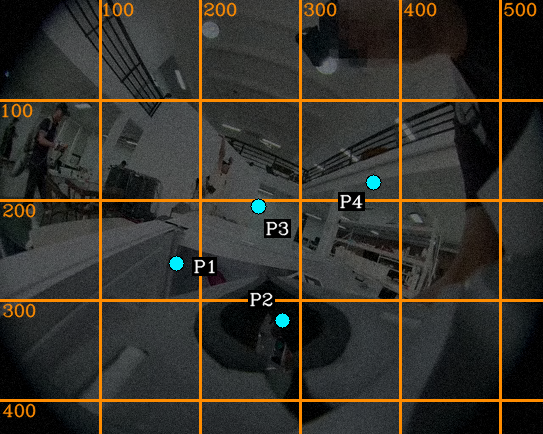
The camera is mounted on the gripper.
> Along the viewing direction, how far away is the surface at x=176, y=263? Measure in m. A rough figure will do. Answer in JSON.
{"value_m": 0.2}
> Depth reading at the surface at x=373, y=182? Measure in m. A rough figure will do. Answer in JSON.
{"value_m": 2.0}
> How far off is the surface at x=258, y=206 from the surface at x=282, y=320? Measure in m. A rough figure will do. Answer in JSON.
{"value_m": 5.4}
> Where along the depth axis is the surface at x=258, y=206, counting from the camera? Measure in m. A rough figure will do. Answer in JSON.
{"value_m": 5.4}
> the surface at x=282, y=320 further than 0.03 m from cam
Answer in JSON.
{"value": true}
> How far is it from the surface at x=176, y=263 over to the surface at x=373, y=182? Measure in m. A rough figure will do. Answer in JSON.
{"value_m": 2.9}
